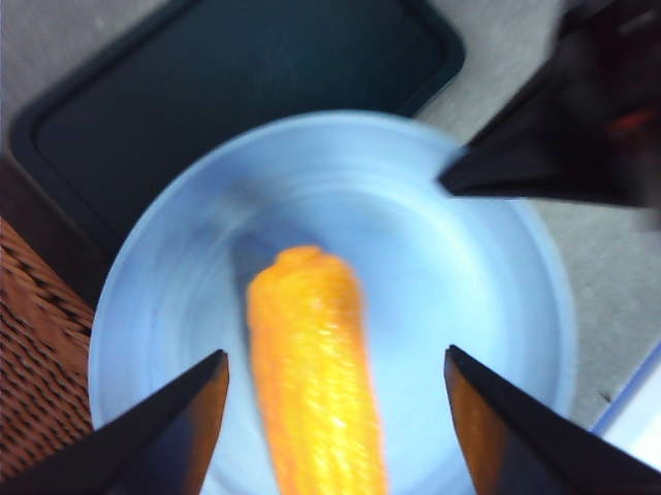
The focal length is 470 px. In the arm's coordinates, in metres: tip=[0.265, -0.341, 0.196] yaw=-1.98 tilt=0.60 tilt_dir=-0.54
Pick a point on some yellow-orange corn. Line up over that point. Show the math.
Yellow-orange corn: pixel (336, 404)
Where the gripper would land: (316, 361)
Offset right in the picture ≈ 0.005 m
Offset up in the picture ≈ -0.019 m
Picture right, in the arm's axes = (cos(yaw), sin(yaw)) = (cos(-1.98), sin(-1.98)) = (-0.398, -0.917)
Picture up, in the arm's axes = (-sin(yaw), cos(yaw)) = (0.917, -0.398)
Move = offset right × picture right + offset up × picture up = 0.005 × (-0.398, -0.917) + (-0.019) × (0.917, -0.398) = (-0.019, 0.003) m
Target = tip + move = (0.265, -0.341) + (-0.019, 0.003) = (0.246, -0.338) m
Length of the move = √((-0.019)² + 0.003²) = 0.019 m
Lined up already (within 0.02 m)? 0.019 < 0.02, so yes
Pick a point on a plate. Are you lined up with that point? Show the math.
Plate: pixel (462, 272)
Where the gripper would land: (316, 361)
Offset right in the picture ≈ 0.088 m
Offset up in the picture ≈ 0.053 m
Picture right, in the arm's axes = (cos(yaw), sin(yaw)) = (cos(-1.98), sin(-1.98)) = (-0.398, -0.917)
Picture up, in the arm's axes = (-sin(yaw), cos(yaw)) = (0.917, -0.398)
Move = offset right × picture right + offset up × picture up = 0.088 × (-0.398, -0.917) + 0.053 × (0.917, -0.398) = (0.014, -0.102) m
Target = tip + move = (0.265, -0.341) + (0.014, -0.102) = (0.279, -0.443) m
Length of the move = √(0.014² + (-0.102)²) = 0.103 m
Lined up (within 0.02 m)? 0.103 ≥ 0.02, so no
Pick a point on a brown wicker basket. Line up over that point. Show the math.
Brown wicker basket: pixel (35, 382)
Where the gripper would land: (316, 361)
Offset right in the picture ≈ -0.156 m
Offset up in the picture ≈ -0.009 m
Picture right, in the arm's axes = (cos(yaw), sin(yaw)) = (cos(-1.98), sin(-1.98)) = (-0.398, -0.917)
Picture up, in the arm's axes = (-sin(yaw), cos(yaw)) = (0.917, -0.398)
Move = offset right × picture right + offset up × picture up = -0.156 × (-0.398, -0.917) + (-0.009) × (0.917, -0.398) = (0.054, 0.147) m
Target = tip + move = (0.265, -0.341) + (0.054, 0.147) = (0.319, -0.194) m
Length of the move = √(0.054² + 0.147²) = 0.157 m
Lined up already (within 0.02 m)? 0.157 ≥ 0.02, so no
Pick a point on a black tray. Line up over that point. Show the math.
Black tray: pixel (210, 69)
Where the gripper would land: (316, 361)
Offset right in the picture ≈ -0.072 m
Offset up in the picture ≈ 0.191 m
Picture right, in the arm's axes = (cos(yaw), sin(yaw)) = (cos(-1.98), sin(-1.98)) = (-0.398, -0.917)
Picture up, in the arm's axes = (-sin(yaw), cos(yaw)) = (0.917, -0.398)
Move = offset right × picture right + offset up × picture up = -0.072 × (-0.398, -0.917) + 0.191 × (0.917, -0.398) = (0.204, -0.010) m
Target = tip + move = (0.265, -0.341) + (0.204, -0.010) = (0.469, -0.351) m
Length of the move = √(0.204² + (-0.010)²) = 0.204 m
Lined up already (within 0.02 m)? 0.204 ≥ 0.02, so no
